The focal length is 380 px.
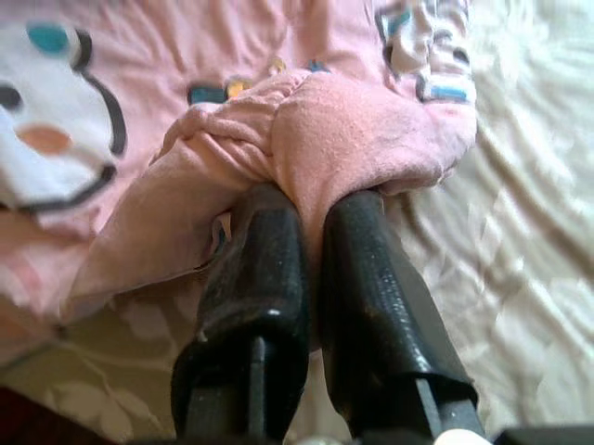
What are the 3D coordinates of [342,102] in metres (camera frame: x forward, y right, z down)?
(0.091, 0.012, -0.029)

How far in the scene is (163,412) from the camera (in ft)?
0.841

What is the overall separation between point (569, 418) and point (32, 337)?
1.227ft

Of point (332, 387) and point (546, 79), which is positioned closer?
point (332, 387)

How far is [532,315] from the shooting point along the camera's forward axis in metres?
0.276

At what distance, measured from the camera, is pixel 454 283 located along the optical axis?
287mm

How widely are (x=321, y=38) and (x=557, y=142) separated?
0.247 metres

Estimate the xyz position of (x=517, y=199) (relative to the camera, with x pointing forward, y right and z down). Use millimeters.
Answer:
(320, 196, -17)

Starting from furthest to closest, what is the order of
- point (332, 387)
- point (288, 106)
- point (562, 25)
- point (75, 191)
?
point (562, 25)
point (75, 191)
point (288, 106)
point (332, 387)

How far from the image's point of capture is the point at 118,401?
26.6cm

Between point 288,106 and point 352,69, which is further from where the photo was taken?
point 352,69

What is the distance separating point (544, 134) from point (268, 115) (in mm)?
363

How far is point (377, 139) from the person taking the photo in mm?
83

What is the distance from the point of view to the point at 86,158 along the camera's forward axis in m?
0.262

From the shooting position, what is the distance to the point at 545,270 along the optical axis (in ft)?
0.955

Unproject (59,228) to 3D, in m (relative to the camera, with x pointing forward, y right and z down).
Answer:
(0.250, -0.157, 0.006)

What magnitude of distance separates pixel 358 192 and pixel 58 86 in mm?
289

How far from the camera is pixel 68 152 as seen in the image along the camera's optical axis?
0.255 m

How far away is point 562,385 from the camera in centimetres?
25.5

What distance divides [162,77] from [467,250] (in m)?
0.296

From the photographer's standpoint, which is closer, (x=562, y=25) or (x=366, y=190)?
(x=366, y=190)

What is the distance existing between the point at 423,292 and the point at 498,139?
0.348 metres

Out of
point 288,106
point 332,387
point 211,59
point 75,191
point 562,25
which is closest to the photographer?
point 332,387
